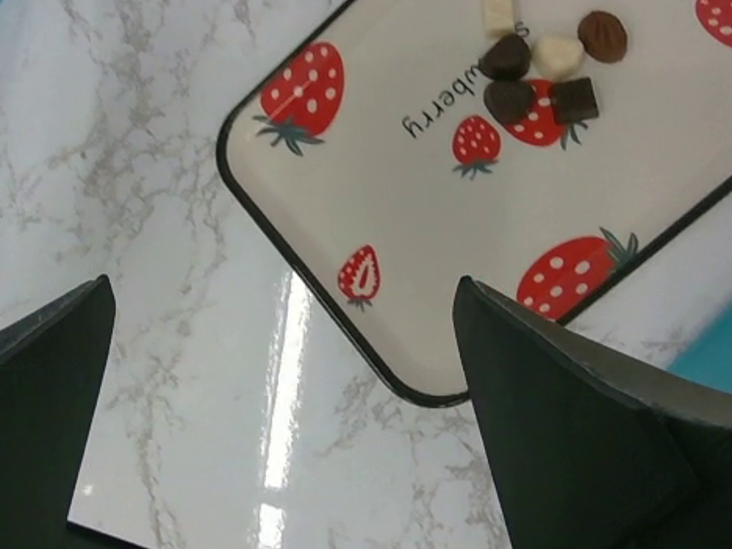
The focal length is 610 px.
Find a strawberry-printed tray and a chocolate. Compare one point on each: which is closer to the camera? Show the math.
Strawberry-printed tray: pixel (369, 157), depth ≈ 44.2 cm
Chocolate: pixel (601, 32), depth ≈ 38.9 cm
Depths: 38.9 < 44.2
Answer: chocolate
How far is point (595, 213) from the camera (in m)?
0.389
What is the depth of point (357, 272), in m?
0.434
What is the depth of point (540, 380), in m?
0.099
